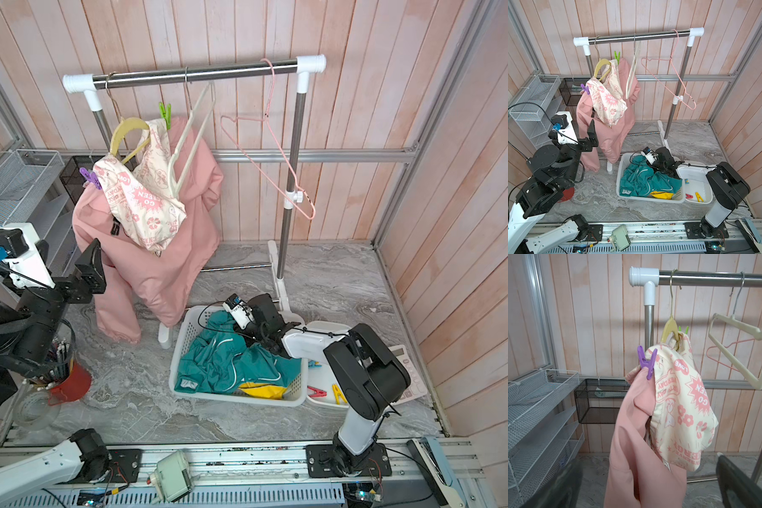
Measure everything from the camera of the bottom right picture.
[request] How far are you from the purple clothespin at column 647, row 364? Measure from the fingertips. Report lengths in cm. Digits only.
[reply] 14
